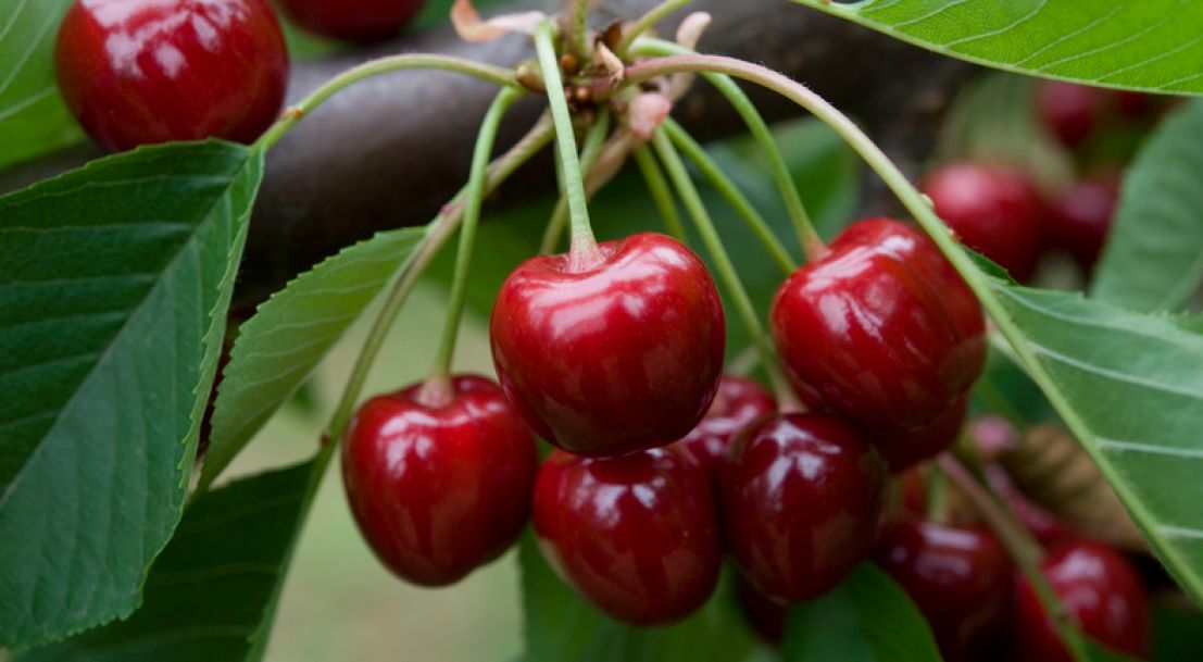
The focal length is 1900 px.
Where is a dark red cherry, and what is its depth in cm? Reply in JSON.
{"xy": [610, 346], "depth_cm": 19.3}
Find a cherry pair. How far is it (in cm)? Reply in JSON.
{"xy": [681, 527], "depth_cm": 21.6}
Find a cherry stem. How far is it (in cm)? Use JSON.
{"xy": [420, 267], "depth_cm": 23.0}
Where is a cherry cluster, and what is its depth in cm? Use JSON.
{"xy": [675, 425], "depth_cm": 20.0}
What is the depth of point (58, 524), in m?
0.22
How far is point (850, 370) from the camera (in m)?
0.21
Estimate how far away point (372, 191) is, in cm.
27.1
